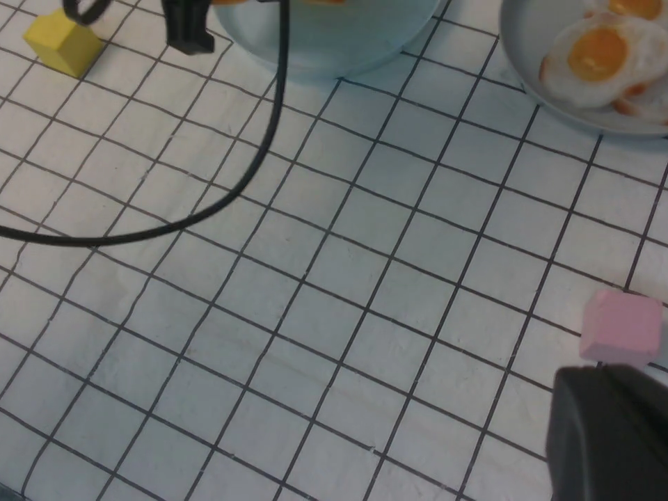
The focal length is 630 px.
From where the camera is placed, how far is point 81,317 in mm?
435

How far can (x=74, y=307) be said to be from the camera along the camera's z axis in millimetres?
438

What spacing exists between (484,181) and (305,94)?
0.153 meters

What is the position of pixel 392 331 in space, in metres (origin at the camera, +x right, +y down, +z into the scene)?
(0.038, 0.053, 0.408)

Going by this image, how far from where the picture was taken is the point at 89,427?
1.327ft

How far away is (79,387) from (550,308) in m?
0.310

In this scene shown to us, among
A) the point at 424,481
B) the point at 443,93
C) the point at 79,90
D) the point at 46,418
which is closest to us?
the point at 424,481

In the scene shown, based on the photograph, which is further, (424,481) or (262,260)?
(262,260)

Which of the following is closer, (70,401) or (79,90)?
(70,401)

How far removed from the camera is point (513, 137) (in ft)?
1.495

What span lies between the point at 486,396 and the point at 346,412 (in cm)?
8.6

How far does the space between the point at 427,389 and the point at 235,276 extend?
150mm

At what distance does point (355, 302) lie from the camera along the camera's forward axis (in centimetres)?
41.9

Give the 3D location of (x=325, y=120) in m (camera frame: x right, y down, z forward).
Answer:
(-0.006, -0.098, 0.478)

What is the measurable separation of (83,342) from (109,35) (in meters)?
0.263

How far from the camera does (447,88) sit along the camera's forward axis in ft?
1.568

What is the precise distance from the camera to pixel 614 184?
1.418 ft

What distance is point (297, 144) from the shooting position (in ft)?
1.551

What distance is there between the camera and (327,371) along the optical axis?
1.321 feet

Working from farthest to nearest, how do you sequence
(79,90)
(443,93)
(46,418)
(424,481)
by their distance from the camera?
1. (79,90)
2. (443,93)
3. (46,418)
4. (424,481)

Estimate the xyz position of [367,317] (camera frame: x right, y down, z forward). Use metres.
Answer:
(0.022, 0.044, 0.414)

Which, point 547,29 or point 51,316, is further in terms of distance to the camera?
point 547,29

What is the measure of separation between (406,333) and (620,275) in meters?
0.143
